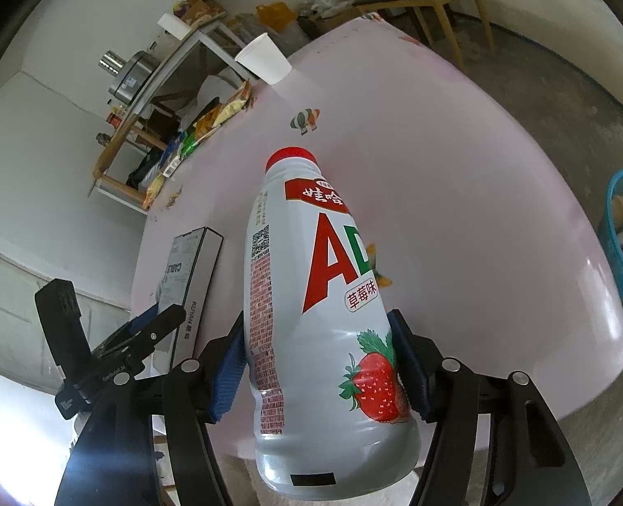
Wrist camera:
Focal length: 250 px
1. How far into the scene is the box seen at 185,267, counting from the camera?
About 22.9 centimetres.
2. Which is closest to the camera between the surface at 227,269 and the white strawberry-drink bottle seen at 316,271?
The white strawberry-drink bottle seen at 316,271.
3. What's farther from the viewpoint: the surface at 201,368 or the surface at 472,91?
The surface at 472,91.
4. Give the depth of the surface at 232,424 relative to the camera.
About 16.2 centimetres.
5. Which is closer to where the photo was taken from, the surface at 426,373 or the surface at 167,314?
The surface at 426,373.
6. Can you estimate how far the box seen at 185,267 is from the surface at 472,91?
About 30.5 centimetres.
